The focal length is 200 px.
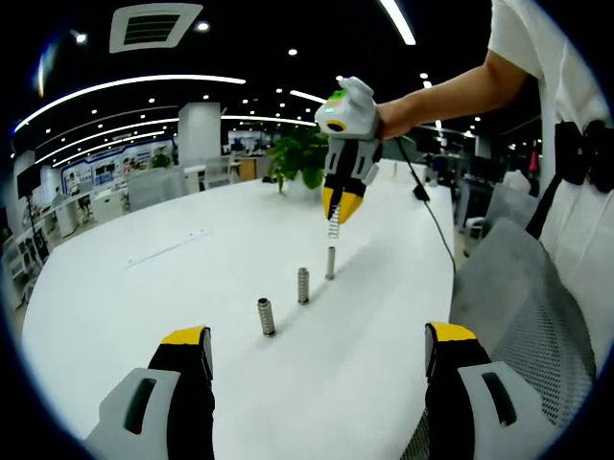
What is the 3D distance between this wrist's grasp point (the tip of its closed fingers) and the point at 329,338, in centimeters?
13.8

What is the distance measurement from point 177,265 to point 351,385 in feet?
1.273

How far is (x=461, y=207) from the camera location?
229.2 cm

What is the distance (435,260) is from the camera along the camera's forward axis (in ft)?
1.336

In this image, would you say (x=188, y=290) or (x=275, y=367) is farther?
(x=188, y=290)

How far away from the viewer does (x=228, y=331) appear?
0.760 ft

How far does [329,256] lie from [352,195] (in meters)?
0.109

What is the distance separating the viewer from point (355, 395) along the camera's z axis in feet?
0.519

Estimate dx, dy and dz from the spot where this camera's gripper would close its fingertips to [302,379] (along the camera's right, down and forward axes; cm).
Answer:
(-1.6, 9.7, 6.2)

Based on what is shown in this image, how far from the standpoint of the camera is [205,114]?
13.649 feet

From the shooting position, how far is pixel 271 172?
84.7cm

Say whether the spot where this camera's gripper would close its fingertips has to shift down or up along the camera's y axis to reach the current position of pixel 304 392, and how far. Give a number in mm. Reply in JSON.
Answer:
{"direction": "down", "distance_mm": 103}

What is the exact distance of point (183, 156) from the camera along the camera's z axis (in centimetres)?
425.1

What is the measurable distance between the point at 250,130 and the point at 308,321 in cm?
659.0

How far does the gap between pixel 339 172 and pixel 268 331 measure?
9.64 inches

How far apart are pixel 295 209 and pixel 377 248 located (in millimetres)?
354

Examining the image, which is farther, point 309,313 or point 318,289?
point 318,289

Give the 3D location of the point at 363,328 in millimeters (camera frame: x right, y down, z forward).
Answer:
(65, 125, 247)

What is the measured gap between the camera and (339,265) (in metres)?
0.389

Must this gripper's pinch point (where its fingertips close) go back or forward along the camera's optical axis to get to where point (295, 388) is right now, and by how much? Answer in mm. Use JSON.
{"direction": "forward", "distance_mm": 51}

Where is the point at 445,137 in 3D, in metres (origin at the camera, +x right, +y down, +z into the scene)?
(3.811, -2.837, 4.536)

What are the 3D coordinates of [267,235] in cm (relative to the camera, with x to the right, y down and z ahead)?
(-12.1, 0.1, 50.9)

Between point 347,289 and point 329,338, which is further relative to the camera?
point 347,289

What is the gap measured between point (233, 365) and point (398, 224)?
1.905ft

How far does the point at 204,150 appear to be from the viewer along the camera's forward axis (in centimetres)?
446.9

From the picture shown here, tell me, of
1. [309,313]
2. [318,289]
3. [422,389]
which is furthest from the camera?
[318,289]

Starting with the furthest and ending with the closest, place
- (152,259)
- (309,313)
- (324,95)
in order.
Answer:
(324,95), (152,259), (309,313)
